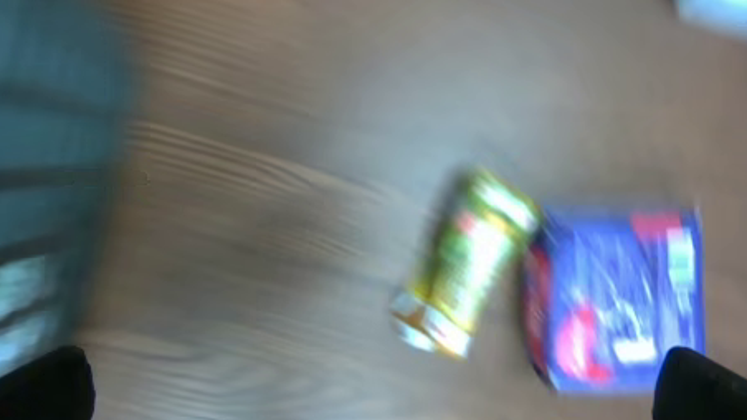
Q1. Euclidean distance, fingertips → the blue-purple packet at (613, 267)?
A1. 343 millimetres

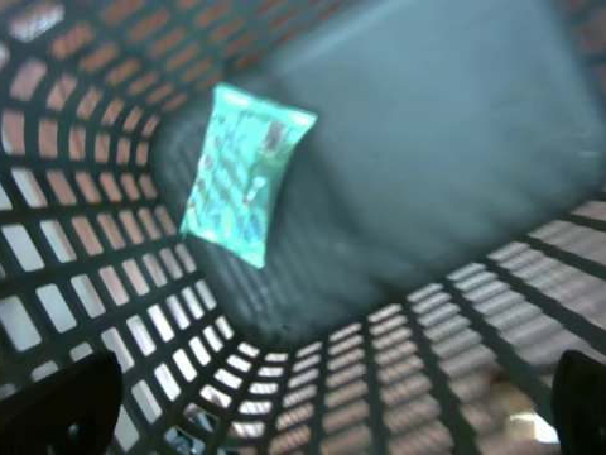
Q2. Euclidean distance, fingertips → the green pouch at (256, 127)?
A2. 277 millimetres

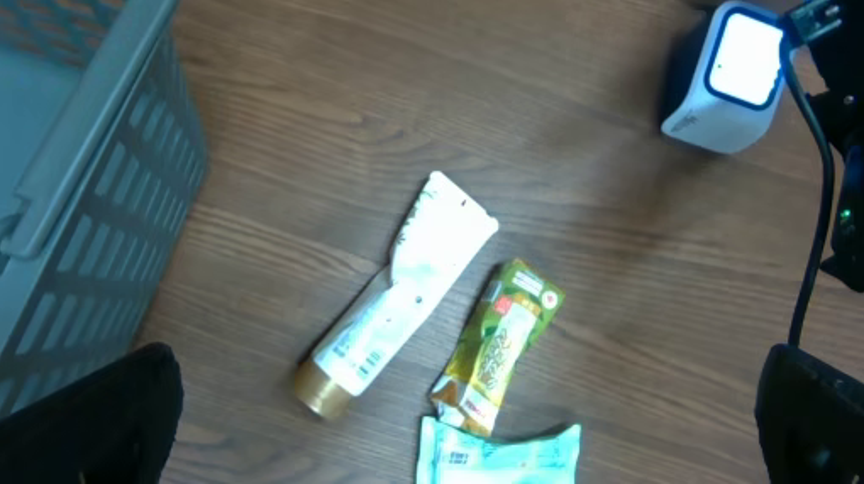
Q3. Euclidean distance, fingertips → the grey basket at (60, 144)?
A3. 174 millimetres

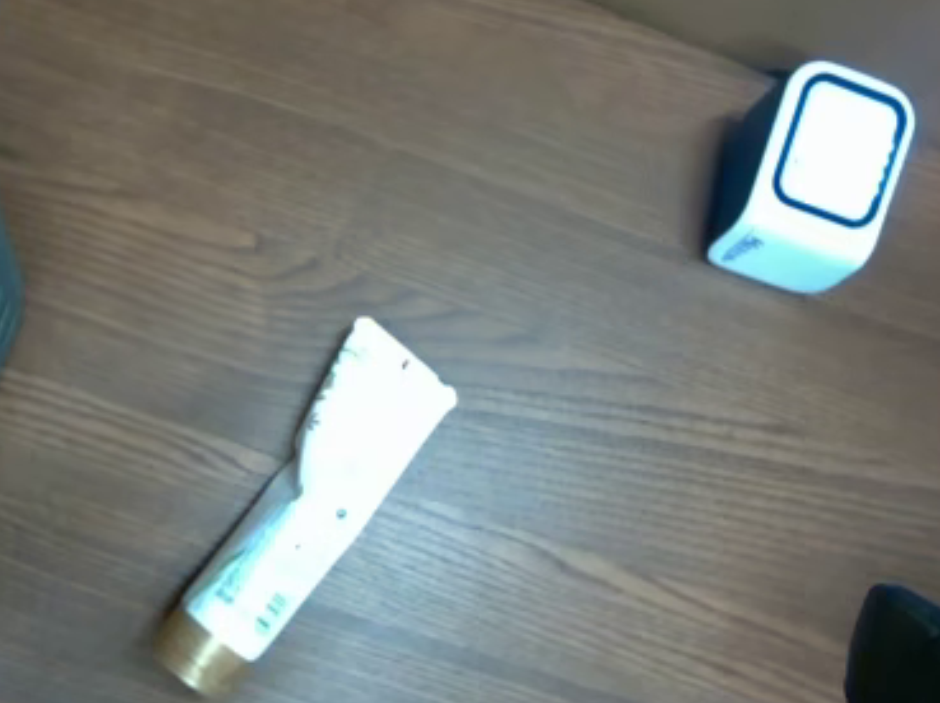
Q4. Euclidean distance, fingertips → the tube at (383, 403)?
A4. 368 millimetres

